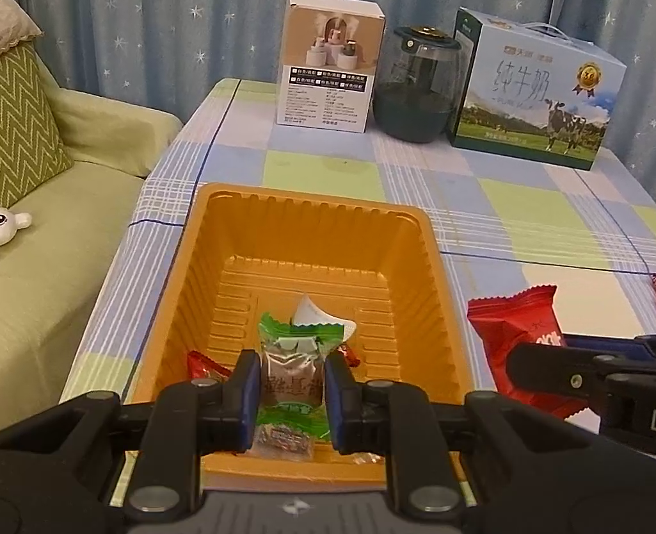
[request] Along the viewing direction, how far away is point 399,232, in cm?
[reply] Point 399,232 sits about 45.1 cm away.
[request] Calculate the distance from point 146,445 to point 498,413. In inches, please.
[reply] Around 2.6 in.
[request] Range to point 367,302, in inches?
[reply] Depth: 17.3 in.
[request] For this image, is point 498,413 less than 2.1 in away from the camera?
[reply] no
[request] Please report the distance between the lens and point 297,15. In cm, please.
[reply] Roughly 58.2 cm from the viewpoint.
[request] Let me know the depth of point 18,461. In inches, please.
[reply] Maybe 2.3 in.
